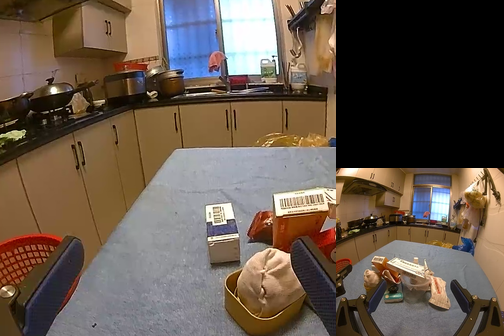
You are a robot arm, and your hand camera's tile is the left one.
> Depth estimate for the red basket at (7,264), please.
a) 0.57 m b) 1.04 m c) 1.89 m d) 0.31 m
d
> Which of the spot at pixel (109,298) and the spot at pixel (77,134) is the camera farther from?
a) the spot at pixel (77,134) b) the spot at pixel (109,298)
a
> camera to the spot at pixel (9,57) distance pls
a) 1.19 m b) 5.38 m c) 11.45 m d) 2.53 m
a
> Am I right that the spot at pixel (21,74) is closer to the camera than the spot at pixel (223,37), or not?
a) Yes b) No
a
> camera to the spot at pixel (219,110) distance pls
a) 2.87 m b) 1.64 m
b
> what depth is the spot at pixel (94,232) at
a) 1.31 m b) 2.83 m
a
